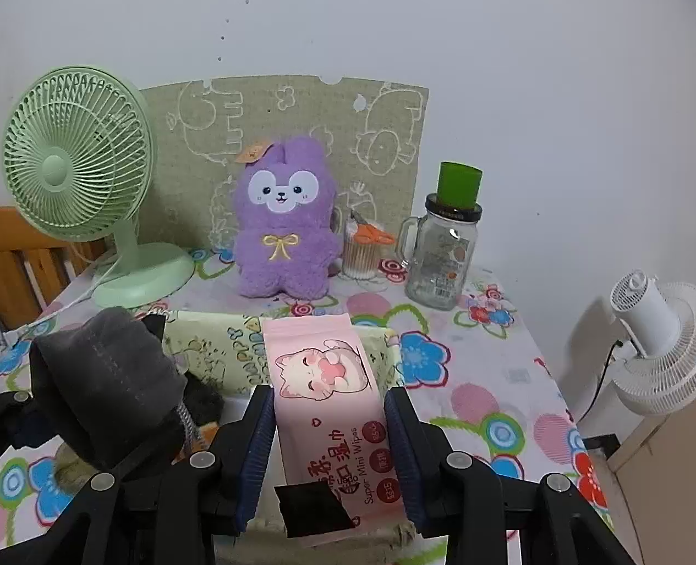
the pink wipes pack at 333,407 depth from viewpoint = 11 cm
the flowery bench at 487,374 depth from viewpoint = 35 cm
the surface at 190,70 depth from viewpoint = 40 cm
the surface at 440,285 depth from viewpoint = 42 cm
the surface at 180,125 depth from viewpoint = 44 cm
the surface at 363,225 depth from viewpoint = 46 cm
